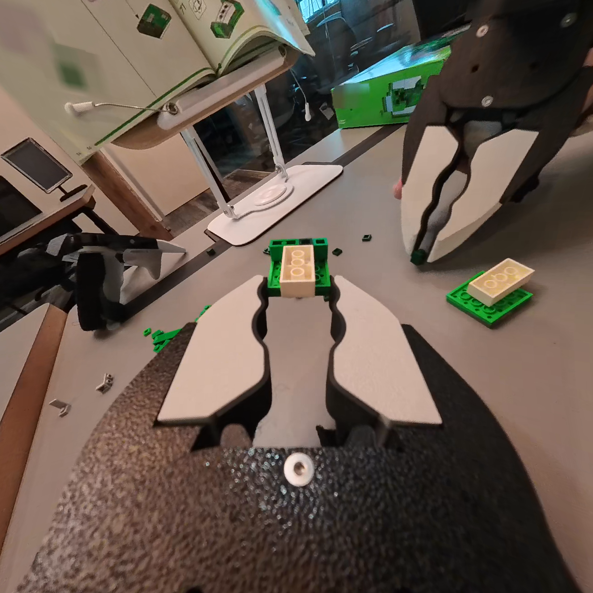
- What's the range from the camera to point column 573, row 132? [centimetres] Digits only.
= 18.2
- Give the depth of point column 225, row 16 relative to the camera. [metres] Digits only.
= 0.264
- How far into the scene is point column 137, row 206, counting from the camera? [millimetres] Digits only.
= 2039
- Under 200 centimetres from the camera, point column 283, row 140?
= no
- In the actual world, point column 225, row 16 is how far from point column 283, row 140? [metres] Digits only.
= 3.024
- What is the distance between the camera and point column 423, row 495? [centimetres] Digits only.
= 4.6
